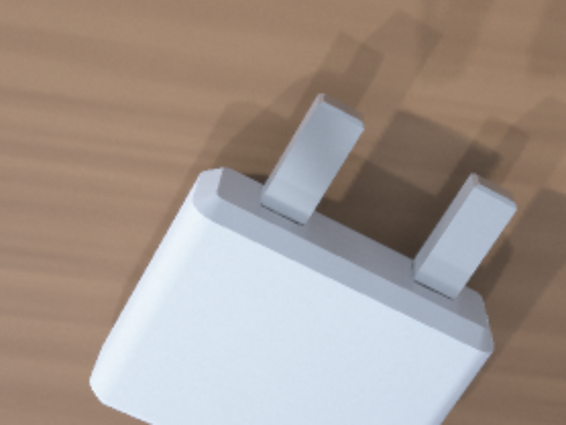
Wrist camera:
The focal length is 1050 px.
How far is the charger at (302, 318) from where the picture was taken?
About 132 millimetres from the camera.
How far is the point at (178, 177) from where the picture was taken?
About 140 millimetres from the camera.
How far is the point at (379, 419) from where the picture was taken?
About 138 millimetres from the camera.
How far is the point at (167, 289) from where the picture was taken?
About 132 millimetres from the camera.
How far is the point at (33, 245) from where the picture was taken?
About 145 millimetres from the camera.
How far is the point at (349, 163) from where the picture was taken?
About 138 millimetres from the camera.
